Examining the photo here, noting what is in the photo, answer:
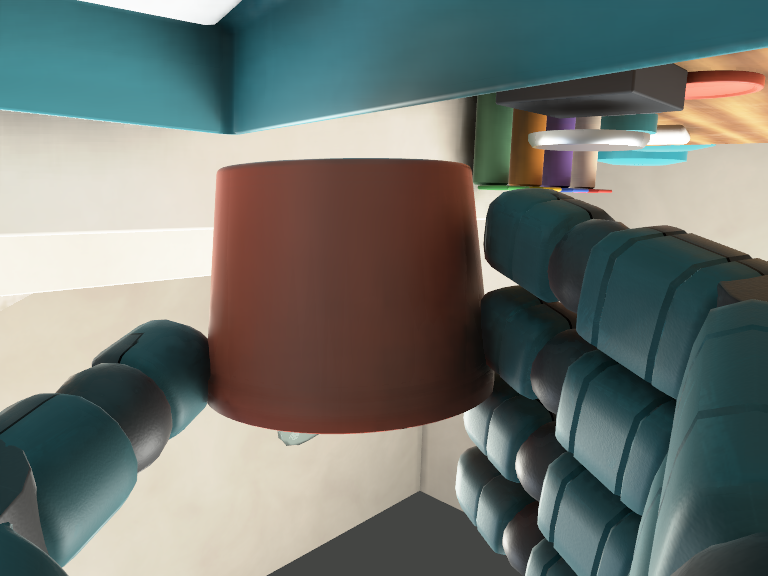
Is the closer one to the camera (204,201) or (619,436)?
(619,436)

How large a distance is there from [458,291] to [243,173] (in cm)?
6.2

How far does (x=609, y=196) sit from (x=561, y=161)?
206.2cm

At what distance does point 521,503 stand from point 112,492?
109 mm

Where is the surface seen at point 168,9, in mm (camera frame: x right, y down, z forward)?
(-86, -111, 232)

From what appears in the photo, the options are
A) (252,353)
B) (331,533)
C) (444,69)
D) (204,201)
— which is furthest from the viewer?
(331,533)

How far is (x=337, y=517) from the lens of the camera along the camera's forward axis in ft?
9.790

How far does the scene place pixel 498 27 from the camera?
0.148m

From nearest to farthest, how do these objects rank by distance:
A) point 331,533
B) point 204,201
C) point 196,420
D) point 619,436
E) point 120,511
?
point 619,436 < point 204,201 < point 120,511 < point 196,420 < point 331,533

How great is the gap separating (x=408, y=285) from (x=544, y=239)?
3.3 centimetres

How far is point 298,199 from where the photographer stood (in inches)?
5.44

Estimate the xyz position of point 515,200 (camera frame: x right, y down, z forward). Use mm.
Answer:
(33, -22, 145)

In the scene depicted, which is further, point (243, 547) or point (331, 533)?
point (331, 533)

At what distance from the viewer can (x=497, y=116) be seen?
53.3 centimetres

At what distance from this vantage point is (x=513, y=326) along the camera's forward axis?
149mm

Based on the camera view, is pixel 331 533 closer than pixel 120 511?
No

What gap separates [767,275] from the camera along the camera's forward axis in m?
0.100

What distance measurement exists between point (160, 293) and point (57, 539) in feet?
7.044

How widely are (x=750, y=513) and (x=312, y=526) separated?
10.037ft

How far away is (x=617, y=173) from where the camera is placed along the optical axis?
2.489m

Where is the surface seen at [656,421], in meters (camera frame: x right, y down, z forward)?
(0.052, 0.025, 0.111)

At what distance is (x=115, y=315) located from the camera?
2.014 m

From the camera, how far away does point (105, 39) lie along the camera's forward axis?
276mm
